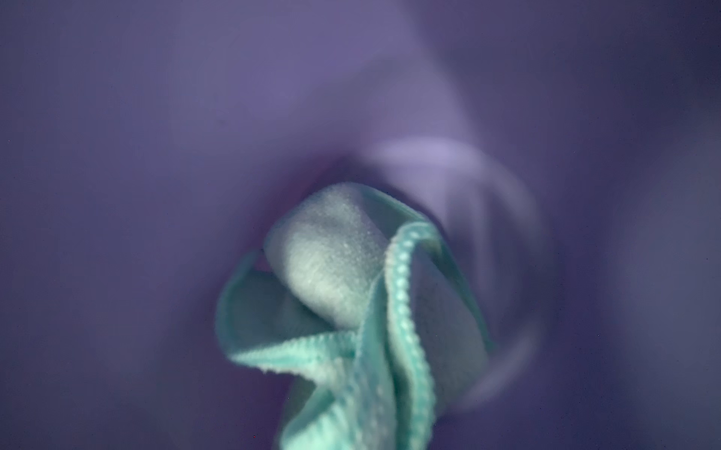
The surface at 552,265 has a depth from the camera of 14.5 centimetres.
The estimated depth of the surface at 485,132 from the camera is 13.9 centimetres.
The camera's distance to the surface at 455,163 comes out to 14.1 centimetres.
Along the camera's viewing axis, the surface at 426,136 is 14.0 centimetres out.
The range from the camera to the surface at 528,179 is 14.1 centimetres.
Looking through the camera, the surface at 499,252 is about 14.6 centimetres away.
